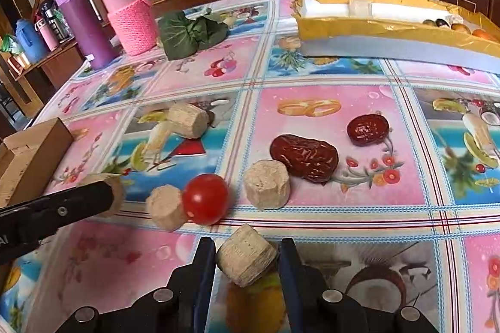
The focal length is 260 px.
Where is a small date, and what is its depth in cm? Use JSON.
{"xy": [368, 130], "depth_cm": 16.4}
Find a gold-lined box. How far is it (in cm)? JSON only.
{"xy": [402, 29], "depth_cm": 19.7}
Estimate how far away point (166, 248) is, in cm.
16.1
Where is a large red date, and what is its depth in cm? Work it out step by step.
Position in the image: (305, 157)
Endpoints: (269, 145), (337, 168)
Apparent size = sqrt((337 - 269)^2 + (168 - 145)^2) = 72 px
True size: about 4.5 cm
Distance = focal length * true size / apparent size = 260 * 4.5 / 72 = 16.2 cm
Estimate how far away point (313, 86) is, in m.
0.228
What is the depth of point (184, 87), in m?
0.284
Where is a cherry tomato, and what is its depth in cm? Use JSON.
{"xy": [206, 198], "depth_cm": 14.8}
